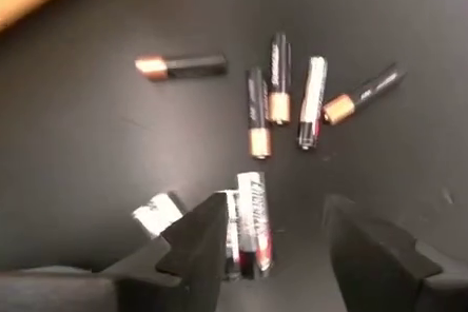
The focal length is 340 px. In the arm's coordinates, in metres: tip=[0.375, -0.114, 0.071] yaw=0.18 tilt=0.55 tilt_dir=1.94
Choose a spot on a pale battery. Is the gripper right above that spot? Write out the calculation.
Pale battery: pixel (251, 235)
Going straight down, the gripper lands at: (282, 214)
Error right in the picture: about -0.014 m
Error up in the picture: about -0.010 m
Picture right, in the arm's axes = (cos(yaw), sin(yaw)) = (cos(0.18), sin(0.18)) = (0.984, 0.179)
Picture up, in the arm's axes = (-sin(yaw), cos(yaw)) = (-0.179, 0.984)
Move = error right * picture right + error up * picture up = -0.014 * (0.984, 0.179) + (-0.010) * (-0.179, 0.984) = (-0.012, -0.012) m
New position = tip + move = (0.375, -0.114) + (-0.012, -0.012) = (0.363, -0.126) m
Distance to move = sqrt((-0.012)^2 + (-0.012)^2) = 0.017 m
Lined up (within 0.02 m)? 0.017 < 0.02, so yes
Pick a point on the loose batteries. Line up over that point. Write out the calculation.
Loose batteries: pixel (274, 92)
Going straight down, the gripper lands at: (282, 214)
Error right in the picture: about -0.002 m
Error up in the picture: about 0.058 m
Picture right, in the arm's axes = (cos(yaw), sin(yaw)) = (cos(0.18), sin(0.18)) = (0.984, 0.179)
Picture up, in the arm's axes = (-sin(yaw), cos(yaw)) = (-0.179, 0.984)
Move = error right * picture right + error up * picture up = -0.002 * (0.984, 0.179) + 0.058 * (-0.179, 0.984) = (-0.012, 0.057) m
New position = tip + move = (0.375, -0.114) + (-0.012, 0.057) = (0.363, -0.057) m
Distance to move = sqrt((-0.012)^2 + 0.057^2) = 0.058 m
Lined up to begin with (within 0.02 m)? 0.058 >= 0.02, so no
